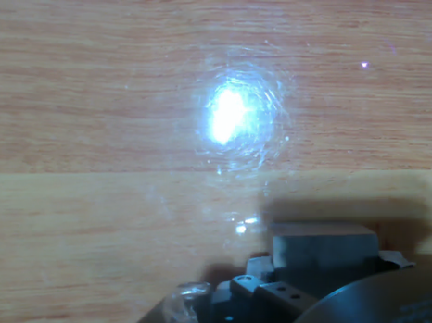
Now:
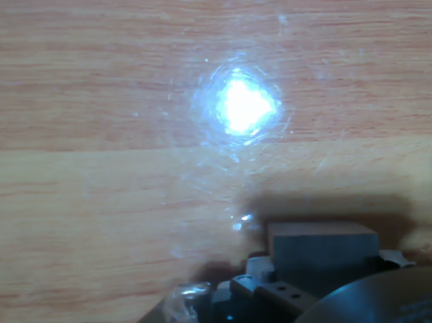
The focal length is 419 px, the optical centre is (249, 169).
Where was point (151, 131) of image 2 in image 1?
[68, 156]
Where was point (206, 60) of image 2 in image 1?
[126, 87]
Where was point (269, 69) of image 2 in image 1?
[188, 99]
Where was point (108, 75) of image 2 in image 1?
[28, 98]
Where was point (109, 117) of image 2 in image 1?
[28, 139]
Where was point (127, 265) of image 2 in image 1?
[39, 287]
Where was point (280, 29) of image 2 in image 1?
[200, 59]
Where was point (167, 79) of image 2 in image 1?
[86, 104]
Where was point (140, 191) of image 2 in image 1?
[55, 214]
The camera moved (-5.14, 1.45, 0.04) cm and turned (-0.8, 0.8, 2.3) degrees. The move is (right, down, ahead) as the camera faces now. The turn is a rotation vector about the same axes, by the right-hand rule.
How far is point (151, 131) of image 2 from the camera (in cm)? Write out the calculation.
Same point in image 1: (68, 156)
Lens distortion: small
Without the rotation = (68, 156) rotated by (0.8, -0.8, -2.3) degrees = (60, 157)
Disparity in x = 60 - 151 = -91 px
Pixels from centre = 60 - 249 = -189 px
Depth = (focal length * move right - pixels from centre * move ahead) / disparity = (419 * (-5.14) - (-189) * 0.04) / (-91) = (-2153.66 - (-7.56)) / (-91) = -2146.1 / (-91) = 23.6 cm
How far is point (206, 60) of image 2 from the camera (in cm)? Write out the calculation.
Same point in image 1: (126, 87)
Lens distortion: small
Without the rotation = (126, 87) rotated by (0.8, -0.8, -2.3) degrees = (116, 86)
Disparity in x = 116 - 206 = -90 px
Pixels from centre = 116 - 249 = -133 px
Depth = (focal length * move right - pixels from centre * move ahead) / disparity = (419 * (-5.14) - (-133) * 0.04) / (-90) = (-2153.66 - (-5.32)) / (-90) = -2148.34 / (-90) = 23.9 cm
